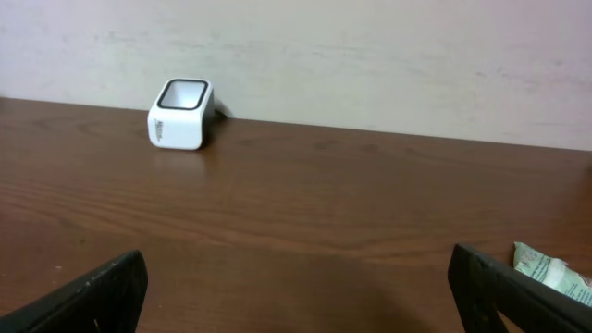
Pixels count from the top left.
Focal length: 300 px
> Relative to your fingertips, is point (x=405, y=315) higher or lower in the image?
lower
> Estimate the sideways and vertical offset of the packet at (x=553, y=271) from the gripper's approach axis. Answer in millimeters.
260 millimeters right and 149 millimeters down
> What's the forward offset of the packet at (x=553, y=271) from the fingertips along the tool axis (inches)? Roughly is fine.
6 inches
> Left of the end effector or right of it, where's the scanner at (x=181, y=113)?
left
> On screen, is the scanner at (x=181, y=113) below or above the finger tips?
above
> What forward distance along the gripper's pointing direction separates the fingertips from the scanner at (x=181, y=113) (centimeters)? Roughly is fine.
39 centimeters
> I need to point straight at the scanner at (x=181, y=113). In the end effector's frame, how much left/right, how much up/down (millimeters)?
179 millimeters left and 50 millimeters down
